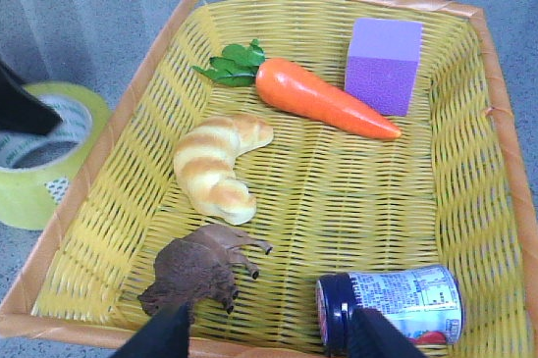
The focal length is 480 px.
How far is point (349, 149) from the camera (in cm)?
42.6
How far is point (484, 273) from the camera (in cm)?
30.6
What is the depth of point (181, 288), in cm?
30.6
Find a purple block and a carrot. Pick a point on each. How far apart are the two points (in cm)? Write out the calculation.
Purple block: pixel (385, 46), depth ≈ 41.8 cm
Carrot: pixel (287, 85), depth ≈ 43.4 cm
Difference across the image ≈ 8.8 cm
Depth difference = 43.4 - 41.8 = 1.6 cm
Straight-line distance = √(difference across the image² + depth difference²) = √(8.8² + 1.6²) = 8.9 cm
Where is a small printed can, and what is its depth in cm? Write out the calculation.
Location: (417, 299)
Edges: (320, 316), (460, 301)
Span in the image = √((460 - 320)² + (316 - 301)²) = 141 px
True span ≈ 8.1 cm
Depth = focal length · true span / span in the image = 480 · 8.1 / 141 = 27.6 cm
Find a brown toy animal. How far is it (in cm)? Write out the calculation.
Location: (192, 265)
Edges: (157, 255), (237, 292)
Span in the image = √((237 - 157)² + (292 - 255)²) = 88 px
True span ≈ 5.9 cm
Depth = focal length · true span / span in the image = 480 · 5.9 / 88 = 32.2 cm
